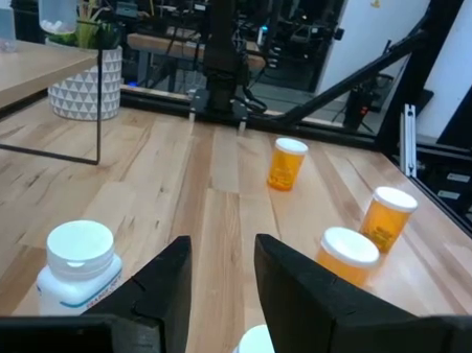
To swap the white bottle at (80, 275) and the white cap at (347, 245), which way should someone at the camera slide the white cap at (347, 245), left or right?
Left
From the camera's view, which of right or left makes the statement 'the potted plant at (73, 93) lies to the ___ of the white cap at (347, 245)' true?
Left
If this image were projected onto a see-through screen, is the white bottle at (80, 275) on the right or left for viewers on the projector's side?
Left
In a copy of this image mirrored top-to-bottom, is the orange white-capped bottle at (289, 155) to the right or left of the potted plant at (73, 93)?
Right
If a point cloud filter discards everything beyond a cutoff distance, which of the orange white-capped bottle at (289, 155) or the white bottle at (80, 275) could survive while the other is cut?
The white bottle
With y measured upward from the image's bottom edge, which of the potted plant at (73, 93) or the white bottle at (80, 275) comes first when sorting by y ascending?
The white bottle
